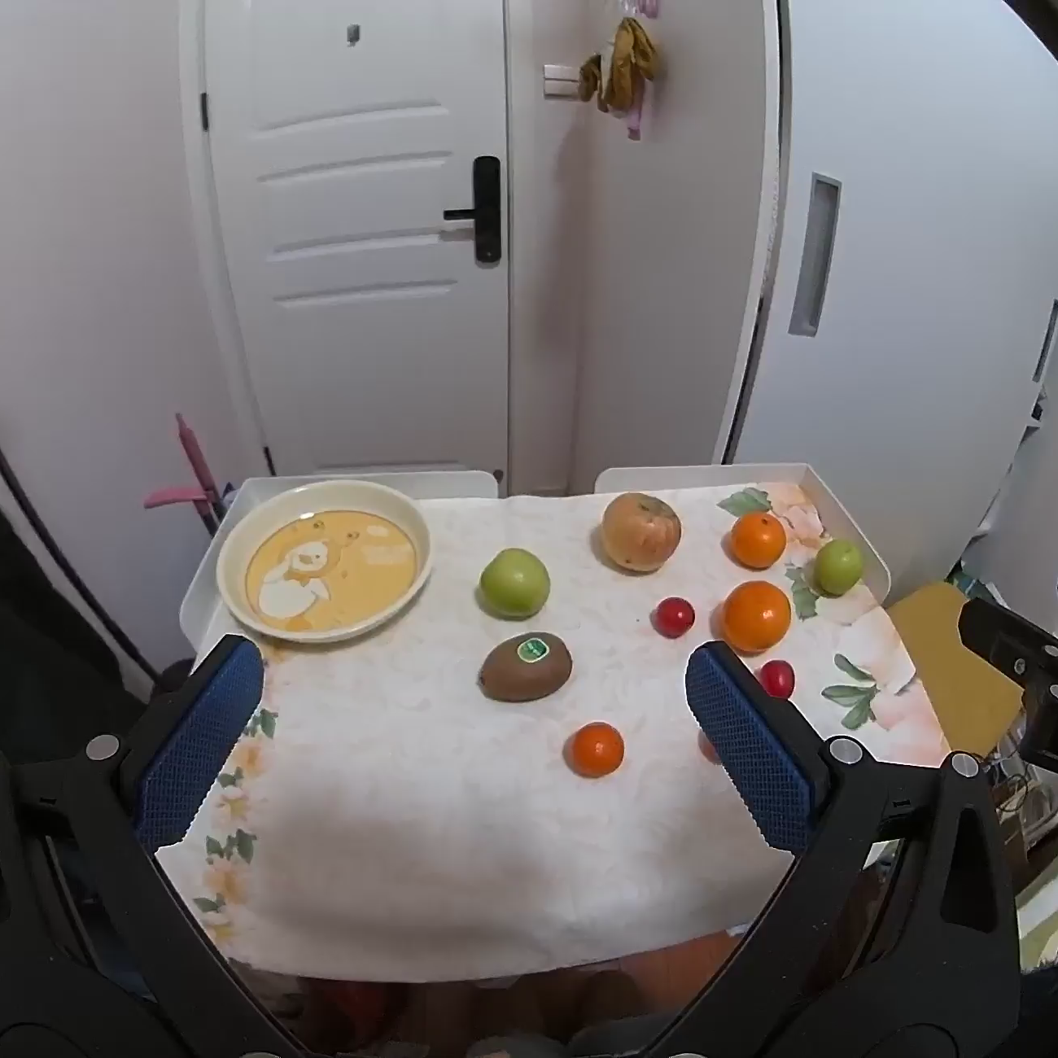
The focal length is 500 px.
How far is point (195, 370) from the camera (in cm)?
111.1
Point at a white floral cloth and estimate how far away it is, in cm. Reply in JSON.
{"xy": [448, 815], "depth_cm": 31.0}
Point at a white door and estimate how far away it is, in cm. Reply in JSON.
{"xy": [359, 245], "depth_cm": 111.7}
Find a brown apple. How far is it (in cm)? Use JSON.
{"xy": [641, 531], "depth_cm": 42.5}
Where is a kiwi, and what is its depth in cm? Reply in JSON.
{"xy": [526, 668], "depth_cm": 34.3}
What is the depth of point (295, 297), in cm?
119.4
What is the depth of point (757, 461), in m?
0.604
